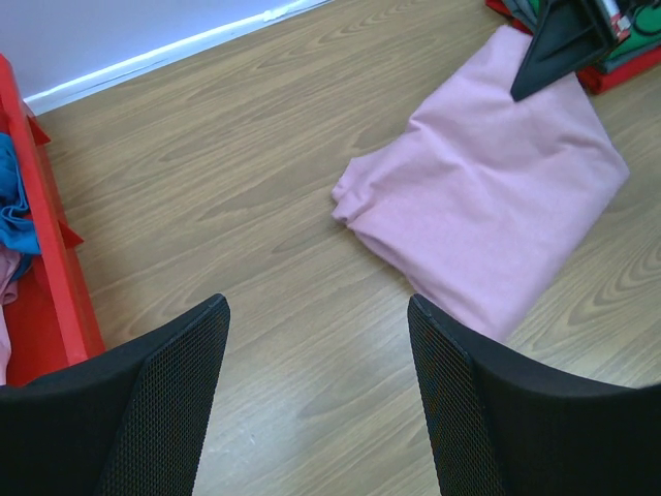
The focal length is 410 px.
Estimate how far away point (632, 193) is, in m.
0.438
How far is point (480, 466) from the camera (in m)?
0.079
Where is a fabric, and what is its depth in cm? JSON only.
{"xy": [17, 229], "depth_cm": 35.6}
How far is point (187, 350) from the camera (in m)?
0.109
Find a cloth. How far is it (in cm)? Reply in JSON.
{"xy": [476, 211], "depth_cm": 38.8}
